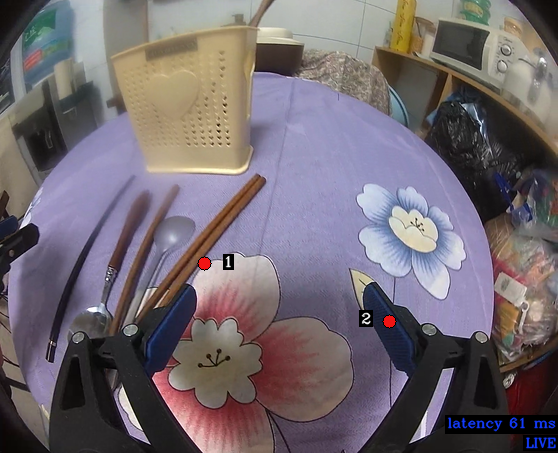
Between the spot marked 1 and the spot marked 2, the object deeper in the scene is the spot marked 1.
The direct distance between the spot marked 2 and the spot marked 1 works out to 0.13 metres.
